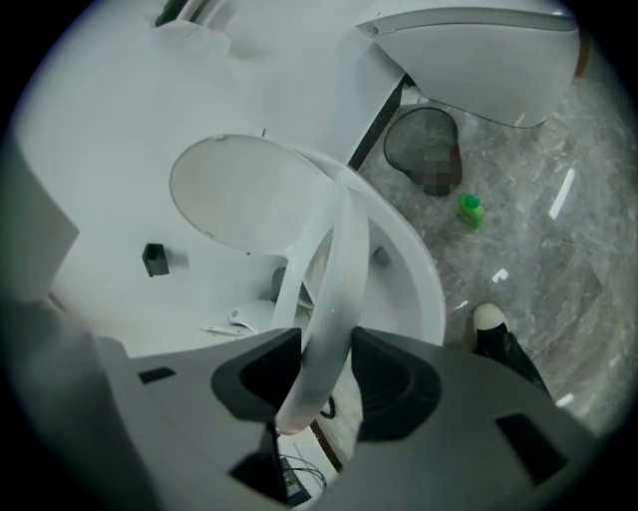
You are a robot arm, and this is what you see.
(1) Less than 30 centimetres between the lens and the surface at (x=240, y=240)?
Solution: Nope.
